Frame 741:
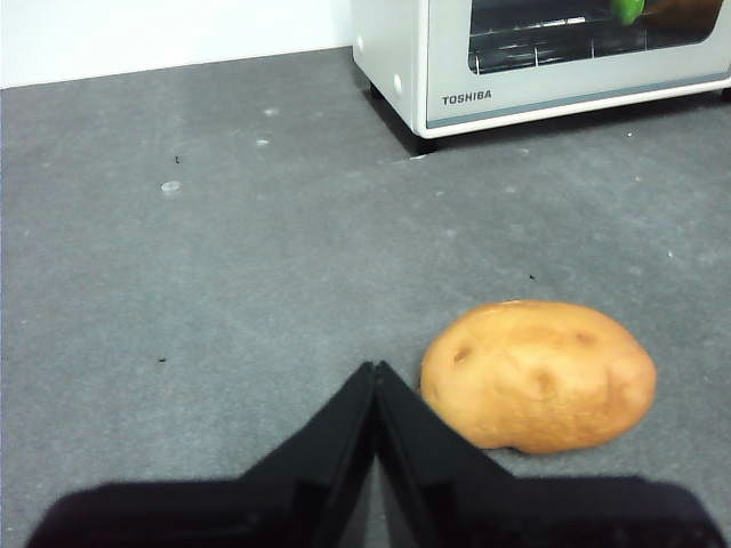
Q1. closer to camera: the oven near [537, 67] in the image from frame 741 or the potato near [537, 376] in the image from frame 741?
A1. the potato

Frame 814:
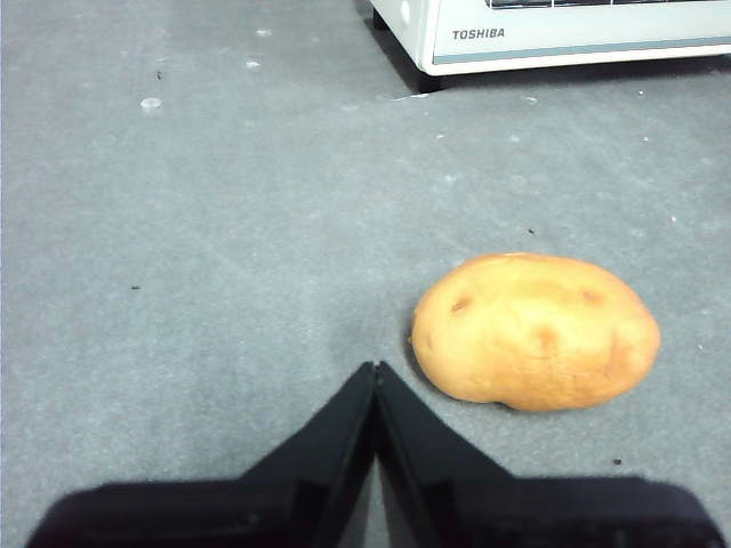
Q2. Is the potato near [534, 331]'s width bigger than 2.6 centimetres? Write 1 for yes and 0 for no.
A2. 1

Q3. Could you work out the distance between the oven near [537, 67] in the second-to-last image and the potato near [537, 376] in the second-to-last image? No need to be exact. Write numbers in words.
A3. thirty centimetres

